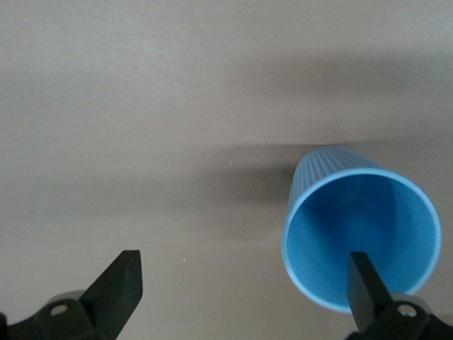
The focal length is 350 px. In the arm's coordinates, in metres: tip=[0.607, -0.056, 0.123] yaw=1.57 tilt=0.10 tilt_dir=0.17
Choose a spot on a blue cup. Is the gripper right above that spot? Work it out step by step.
Blue cup: pixel (348, 206)
Where the gripper would land: (251, 189)
Gap right in the picture ≈ 0.079 m
Gap up in the picture ≈ -0.014 m
Picture right, in the arm's axes = (cos(yaw), sin(yaw)) = (cos(1.57), sin(1.57)) = (0.001, 1.000)
Picture up, in the arm's axes = (-sin(yaw), cos(yaw)) = (-1.000, 0.001)
Move = gap right × picture right + gap up × picture up = 0.079 × (0.001, 1.000) + (-0.014) × (-1.000, 0.001) = (0.014, 0.079) m
New position = tip + move = (0.607, -0.056) + (0.014, 0.079) = (0.621, 0.023) m
Distance to move = √(0.014² + 0.079²) = 0.080 m
Lined up (within 0.02 m)? 0.080 ≥ 0.02, so no
